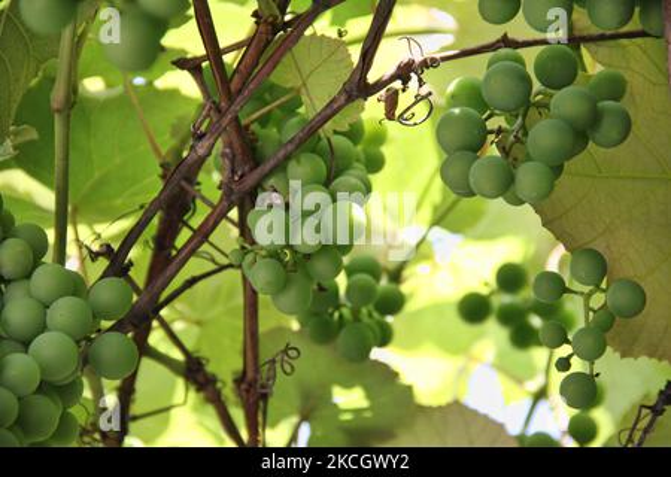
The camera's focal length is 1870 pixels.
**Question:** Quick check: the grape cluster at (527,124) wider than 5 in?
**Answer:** no

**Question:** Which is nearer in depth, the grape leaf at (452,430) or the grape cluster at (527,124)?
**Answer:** the grape cluster

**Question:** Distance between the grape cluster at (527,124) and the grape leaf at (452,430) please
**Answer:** 9.4 in

